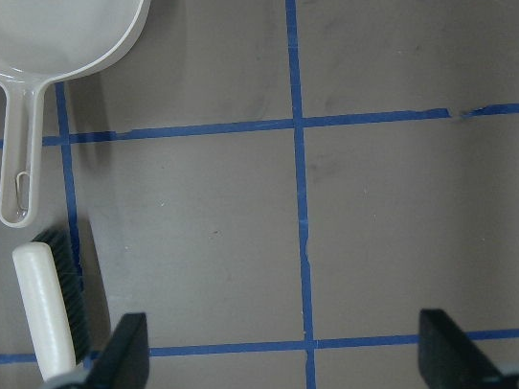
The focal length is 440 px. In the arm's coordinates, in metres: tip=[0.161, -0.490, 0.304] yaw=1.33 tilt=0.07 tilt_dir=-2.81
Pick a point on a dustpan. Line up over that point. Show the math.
Dustpan: pixel (47, 3)
Spot straight below the gripper: (273, 207)
Offset right in the image: about -0.227 m
Offset up in the image: about 0.213 m
Image right, in the arm's axes = (cos(yaw), sin(yaw)) = (cos(1.33), sin(1.33)) = (0.238, 0.971)
Image up, in the arm's axes = (-sin(yaw), cos(yaw)) = (-0.971, 0.238)
Move = offset right * image right + offset up * image up = -0.227 * (0.238, 0.971) + 0.213 * (-0.971, 0.238) = (-0.261, -0.170) m
Target = tip + move = (0.161, -0.490) + (-0.261, -0.170) = (-0.100, -0.660) m
Length of the move = sqrt((-0.261)^2 + (-0.170)^2) = 0.311 m
Lined up before the move (within 0.02 m)? 0.311 >= 0.02, so no
